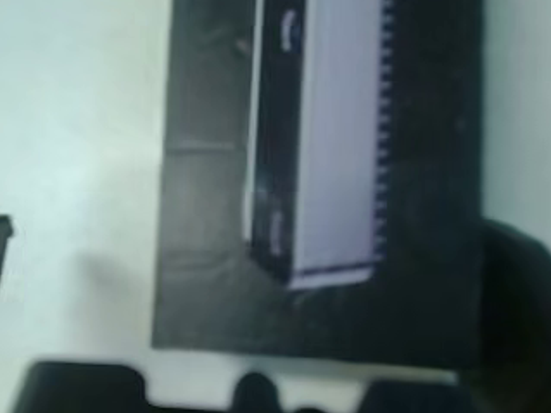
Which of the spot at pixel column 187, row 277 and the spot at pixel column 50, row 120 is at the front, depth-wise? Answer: the spot at pixel column 187, row 277
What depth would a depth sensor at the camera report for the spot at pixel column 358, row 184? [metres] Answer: 0.100 metres
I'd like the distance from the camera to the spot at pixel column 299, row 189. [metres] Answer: 0.100 metres
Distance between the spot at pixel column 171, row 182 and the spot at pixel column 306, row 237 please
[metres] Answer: 0.029 metres
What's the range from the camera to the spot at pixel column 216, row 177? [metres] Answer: 0.102 metres
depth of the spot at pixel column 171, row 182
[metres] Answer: 0.103 metres
